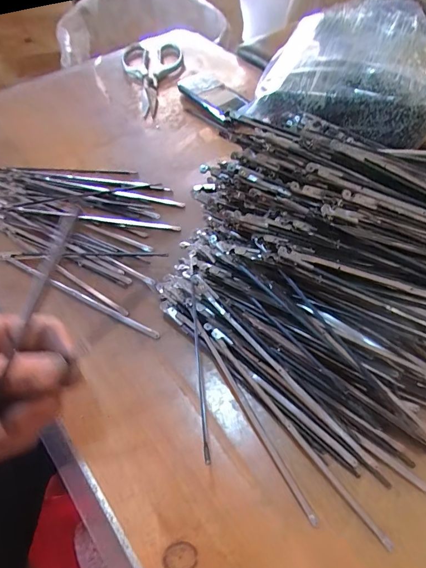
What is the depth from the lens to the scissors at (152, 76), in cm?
52.8
